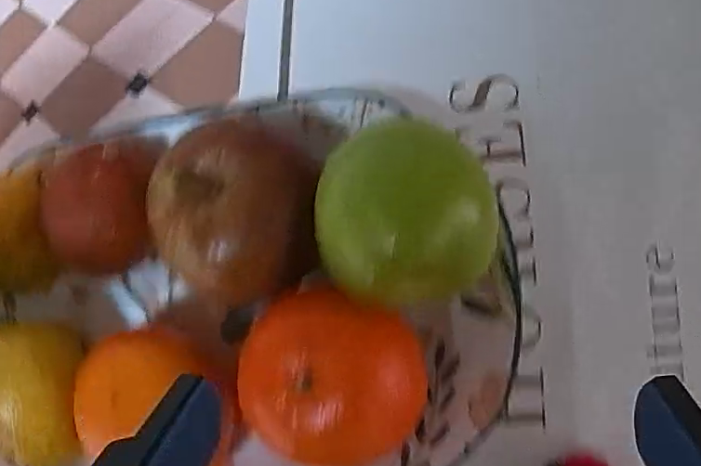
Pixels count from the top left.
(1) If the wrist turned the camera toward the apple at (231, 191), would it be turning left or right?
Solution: Left
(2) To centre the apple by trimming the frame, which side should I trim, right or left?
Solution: Right
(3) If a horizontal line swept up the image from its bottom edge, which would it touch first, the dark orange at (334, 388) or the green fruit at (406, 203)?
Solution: The dark orange
